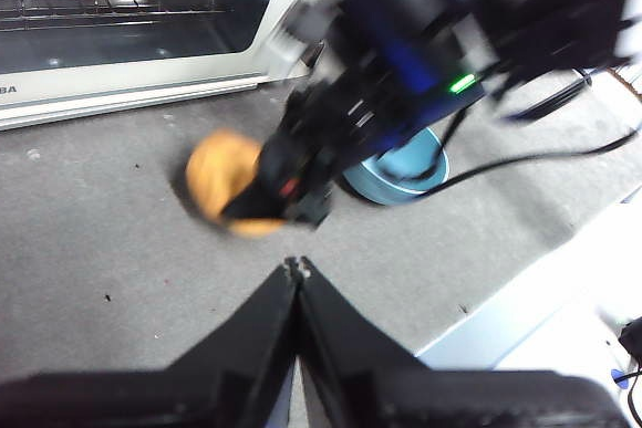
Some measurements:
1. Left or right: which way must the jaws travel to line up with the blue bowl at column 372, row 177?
Right.
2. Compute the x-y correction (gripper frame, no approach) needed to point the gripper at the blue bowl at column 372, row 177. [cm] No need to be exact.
Right: 7 cm, down: 10 cm.
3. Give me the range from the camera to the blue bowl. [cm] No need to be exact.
~47 cm.
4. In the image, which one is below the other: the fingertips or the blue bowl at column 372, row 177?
The fingertips.
